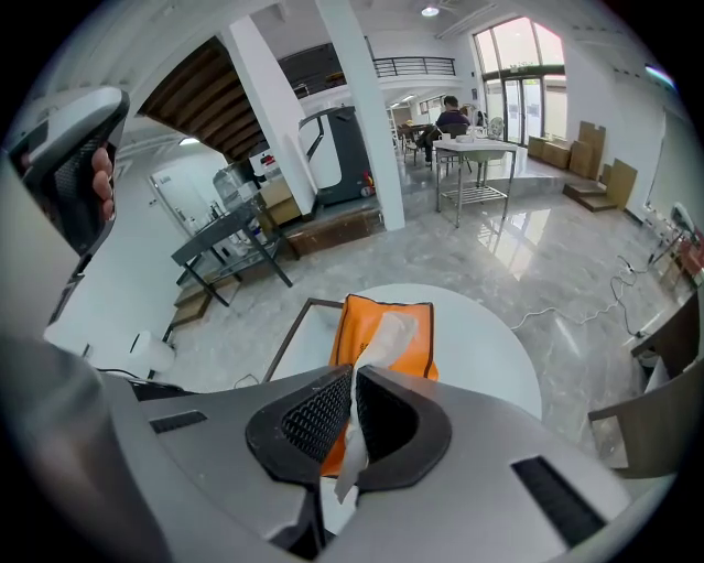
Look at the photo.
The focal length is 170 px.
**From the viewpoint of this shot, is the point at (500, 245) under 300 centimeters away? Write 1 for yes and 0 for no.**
1

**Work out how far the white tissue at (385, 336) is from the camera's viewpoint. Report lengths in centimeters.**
The camera is 11.7 centimeters from the white tissue at (385, 336).

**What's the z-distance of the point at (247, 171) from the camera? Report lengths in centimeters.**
201.5 centimeters from the camera.

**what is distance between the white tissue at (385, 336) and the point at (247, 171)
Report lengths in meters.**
3.026 meters or so.

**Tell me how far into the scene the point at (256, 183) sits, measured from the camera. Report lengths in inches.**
Around 81.1 inches.

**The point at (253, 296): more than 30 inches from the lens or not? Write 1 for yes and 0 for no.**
1

